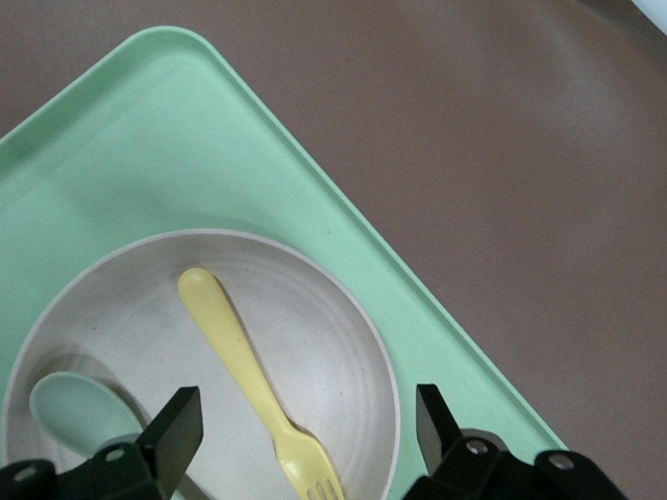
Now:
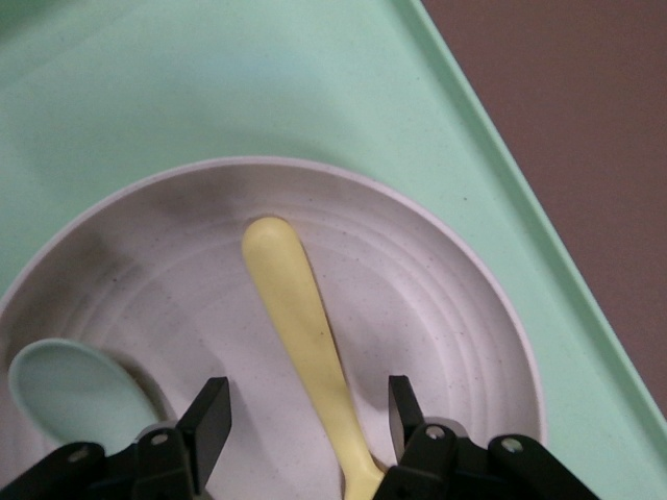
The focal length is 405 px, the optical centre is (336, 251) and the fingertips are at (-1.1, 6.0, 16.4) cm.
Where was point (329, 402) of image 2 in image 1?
[254, 389]
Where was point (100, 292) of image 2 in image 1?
[85, 338]
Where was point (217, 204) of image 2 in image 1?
[156, 265]
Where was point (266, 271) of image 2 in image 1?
[196, 304]
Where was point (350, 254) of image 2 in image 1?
[254, 283]
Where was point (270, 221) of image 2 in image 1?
[194, 270]
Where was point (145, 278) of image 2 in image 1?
[115, 323]
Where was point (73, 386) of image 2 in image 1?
[74, 405]
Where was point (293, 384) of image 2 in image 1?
[228, 380]
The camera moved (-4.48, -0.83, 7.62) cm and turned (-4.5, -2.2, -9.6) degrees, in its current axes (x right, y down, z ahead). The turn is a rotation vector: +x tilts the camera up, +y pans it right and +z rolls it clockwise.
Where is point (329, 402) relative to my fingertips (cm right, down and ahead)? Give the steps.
In image 1: (254, 389)
Lens distortion: small
Corrected for the turn = (254, 389) rotated by (4.5, 2.2, 9.6) degrees = (253, 340)
Parallax in x = 253 - 329 = -76 px
Pixels from centre = 253 - 336 = -83 px
Depth = (focal length * move right - pixels from centre * move ahead) / parallax = (405 * (-4.48) - (-83) * 7.62) / (-76) = (-1814.4 - (-632.46)) / (-76) = -1181.94 / (-76) = 15.6 cm
Right of the camera = (x - centre x) * depth / focal length = (329 - 336) * 15.6 / 405 = -0.3 cm
Down from the camera = (y - centre y) * depth / focal length = (402 - 251) * 15.6 / 405 = 5.8 cm
From the fingertips = (right, down, depth) - fingertips = (-0.3, 5.8, 15.6) - (-1.1, 6.0, 16.4) = (0.8, -0.2, -0.8) cm
Between the fingers? yes
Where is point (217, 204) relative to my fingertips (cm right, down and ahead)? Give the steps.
In image 1: (156, 265)
Lens distortion: small
Corrected for the turn = (156, 265) rotated by (4.5, 2.2, 9.6) degrees = (177, 205)
Parallax in x = 177 - 217 = -40 px
Pixels from centre = 177 - 336 = -159 px
Depth = (focal length * move right - pixels from centre * move ahead) / parallax = (405 * (-4.48) - (-159) * 7.62) / (-40) = (-1814.4 - (-1211.58)) / (-40) = -602.82 / (-40) = 15.1 cm
Right of the camera = (x - centre x) * depth / focal length = (217 - 336) * 15.1 / 405 = -4.4 cm
Down from the camera = (y - centre y) * depth / focal length = (204 - 251) * 15.1 / 405 = -1.8 cm
From the fingertips = (right, down, depth) - fingertips = (-4.4, -1.8, 15.1) - (-1.1, 6.0, 16.4) = (-3.3, -7.8, -1.3) cm
Between the fingers? no
